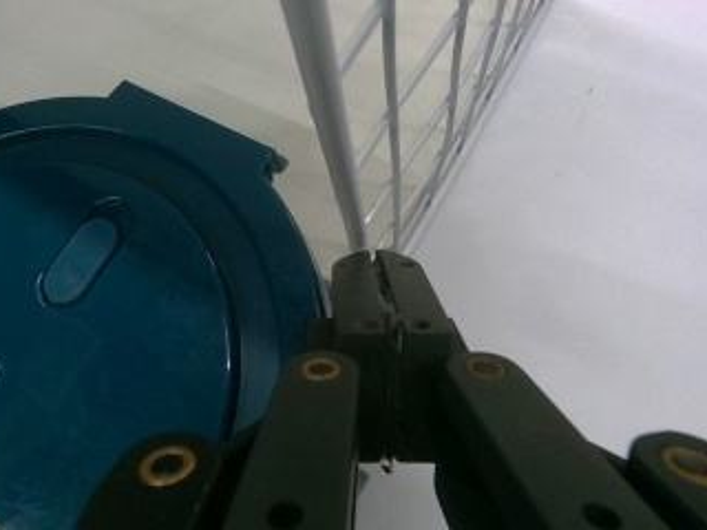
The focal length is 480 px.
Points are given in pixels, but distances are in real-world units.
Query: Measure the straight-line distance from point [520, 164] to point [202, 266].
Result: 12.8 cm
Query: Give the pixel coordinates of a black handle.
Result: I can't see the black handle here.
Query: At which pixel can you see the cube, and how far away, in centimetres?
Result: I don't see a cube.
